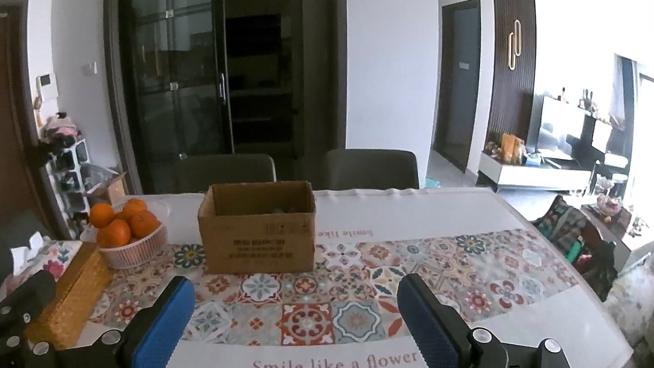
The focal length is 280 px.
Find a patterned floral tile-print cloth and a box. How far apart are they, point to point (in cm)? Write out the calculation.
Patterned floral tile-print cloth: at (492, 274), depth ~ 54.2 cm
Box: at (243, 237), depth ~ 54.8 cm
Offset in the image plane ~ 58.7 cm
Depth offset = 54.8 - 54.2 = 0.6 cm
Straight-line distance = sqrt(offset in the image plane**2 + depth offset**2) = sqrt(58.7**2 + 0.6**2) = 58.7 cm
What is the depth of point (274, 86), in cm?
329.1
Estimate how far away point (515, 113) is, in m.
2.264
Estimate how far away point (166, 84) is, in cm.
162.8
